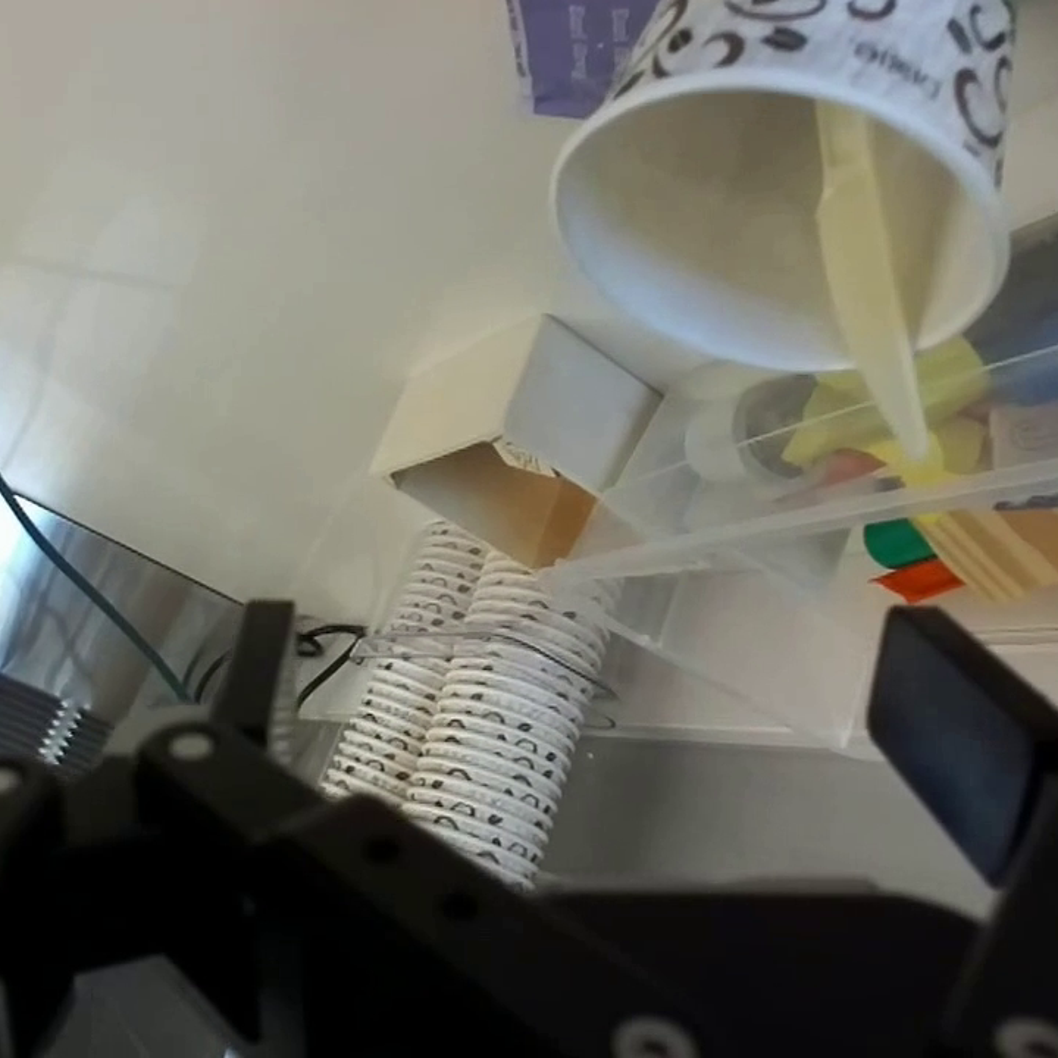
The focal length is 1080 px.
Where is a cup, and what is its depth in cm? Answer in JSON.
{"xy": [689, 166], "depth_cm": 25.2}
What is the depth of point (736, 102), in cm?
25.8
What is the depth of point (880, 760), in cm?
52.1
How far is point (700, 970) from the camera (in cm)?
8.6
